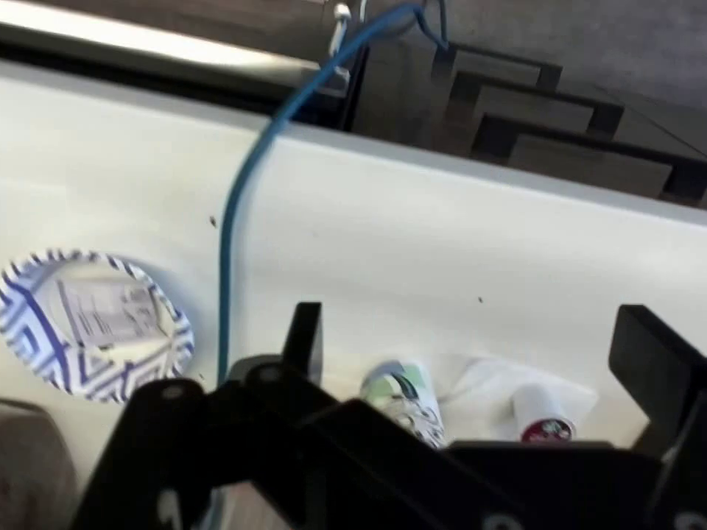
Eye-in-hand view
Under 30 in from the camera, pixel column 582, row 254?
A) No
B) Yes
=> B
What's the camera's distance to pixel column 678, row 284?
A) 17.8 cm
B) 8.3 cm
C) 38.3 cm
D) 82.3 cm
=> C
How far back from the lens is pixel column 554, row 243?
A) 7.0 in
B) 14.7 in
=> B
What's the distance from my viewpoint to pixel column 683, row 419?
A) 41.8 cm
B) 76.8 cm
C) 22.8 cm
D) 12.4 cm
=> D
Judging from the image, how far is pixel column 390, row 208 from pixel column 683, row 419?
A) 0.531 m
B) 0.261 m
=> B
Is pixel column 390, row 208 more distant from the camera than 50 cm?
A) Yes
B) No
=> B
